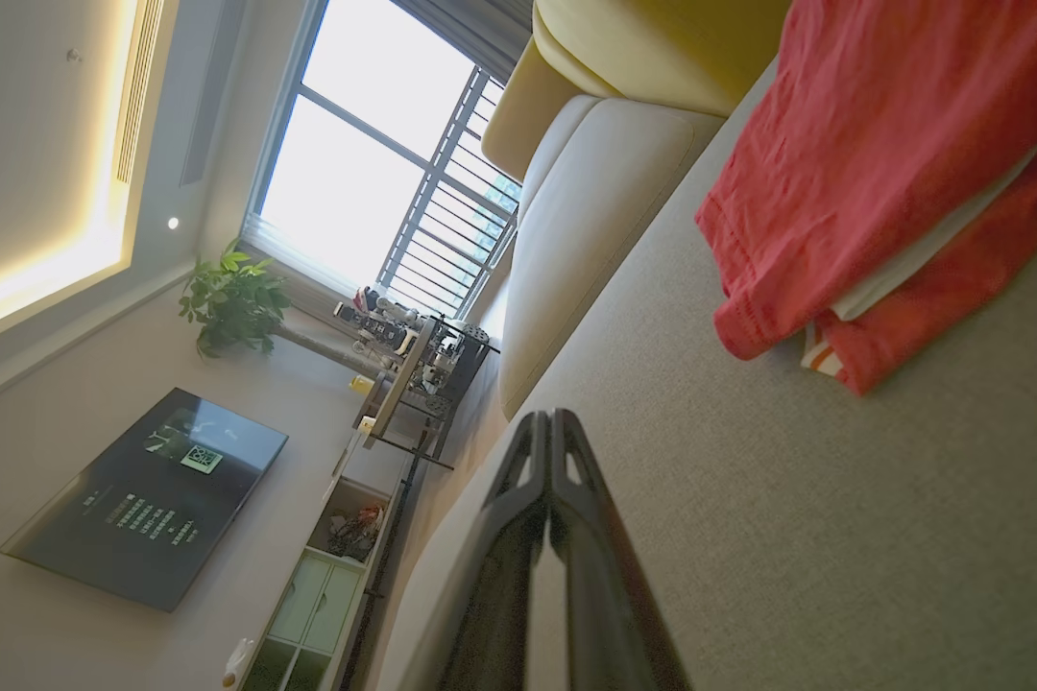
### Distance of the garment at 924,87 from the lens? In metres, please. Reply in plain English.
The garment at 924,87 sits 0.147 m from the camera.

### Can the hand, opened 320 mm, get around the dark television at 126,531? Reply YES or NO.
NO.

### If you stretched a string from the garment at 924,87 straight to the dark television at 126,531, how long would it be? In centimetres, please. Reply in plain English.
The straight-line distance between the garment at 924,87 and the dark television at 126,531 is 310.8 cm.

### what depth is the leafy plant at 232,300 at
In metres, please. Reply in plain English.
The distance between the lens and the leafy plant at 232,300 is 3.291 m.

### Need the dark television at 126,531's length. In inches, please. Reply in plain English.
Judging from the image, the dark television at 126,531 is about 45.3 in long.

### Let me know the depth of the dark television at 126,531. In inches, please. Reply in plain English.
In camera coordinates, the dark television at 126,531 has a depth of 88.0 in.

